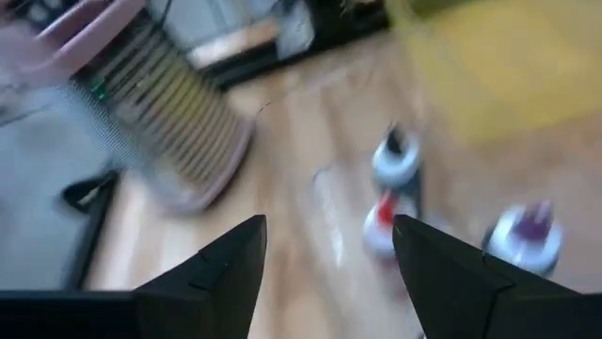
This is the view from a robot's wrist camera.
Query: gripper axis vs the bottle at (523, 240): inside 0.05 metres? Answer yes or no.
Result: no
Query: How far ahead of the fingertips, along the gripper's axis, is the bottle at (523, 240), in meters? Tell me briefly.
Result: 0.027 metres along the approach axis.
